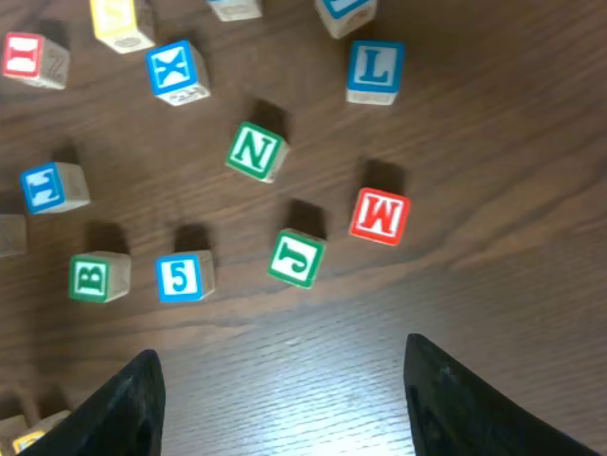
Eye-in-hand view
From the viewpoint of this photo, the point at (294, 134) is 287 mm away.
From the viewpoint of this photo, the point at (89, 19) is 296 mm away.
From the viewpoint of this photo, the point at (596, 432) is 278 mm away.
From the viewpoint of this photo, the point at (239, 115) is 290 mm away.
